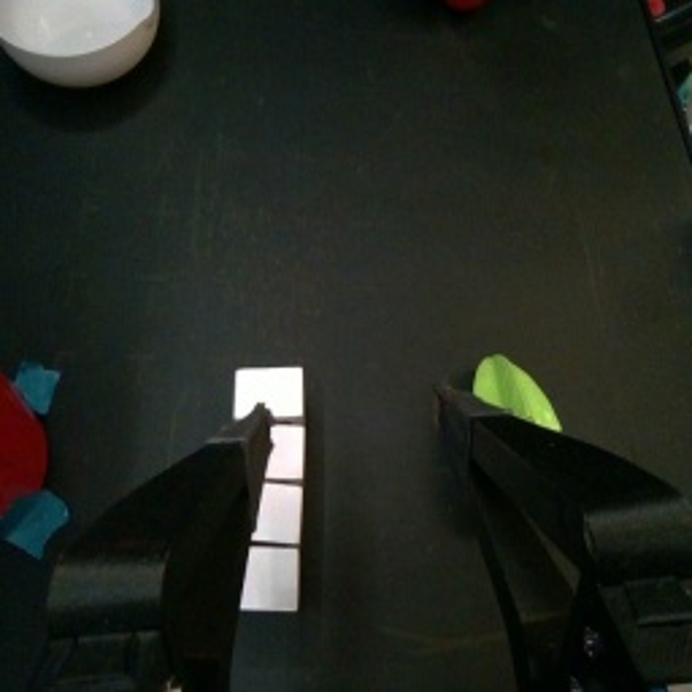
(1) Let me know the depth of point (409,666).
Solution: I'd estimate 0.228 m.
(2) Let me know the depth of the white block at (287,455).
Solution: I'd estimate 0.225 m.
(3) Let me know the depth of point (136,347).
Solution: I'd estimate 0.267 m.
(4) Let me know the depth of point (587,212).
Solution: I'd estimate 0.321 m.
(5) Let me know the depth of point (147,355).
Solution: I'd estimate 0.266 m.
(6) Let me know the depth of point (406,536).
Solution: I'd estimate 0.248 m.
